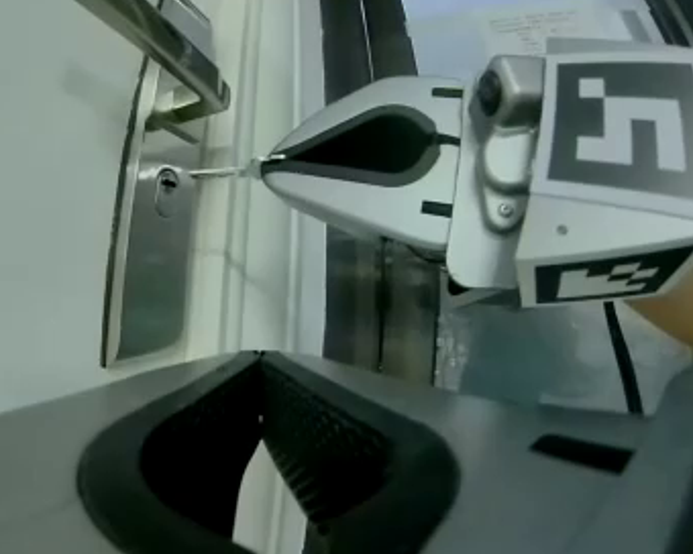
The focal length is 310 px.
Depth to the keyhole at pixel <166, 180>, please. No need to be exact. Say it as you would aloud.
one hundred eighty-three millimetres
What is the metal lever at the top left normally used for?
Opening the door
Please tell me the depth of the key at pixel <215, 174> as seen from the camera. No need to be exact. Say it as you would aloud.
two hundred seventeen millimetres
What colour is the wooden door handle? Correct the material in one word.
Metal
From this vantage point, how far off is the spot at <343, 326>? No need to be exact. Say it as you would aloud.
five hundred eight millimetres
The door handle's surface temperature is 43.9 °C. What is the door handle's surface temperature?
The door handle's surface temperature is 43.9 °C.
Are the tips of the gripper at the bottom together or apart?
Together
Identify the one closer to the camera: the spot at <184, 194> or the spot at <54, 70>.
the spot at <54, 70>
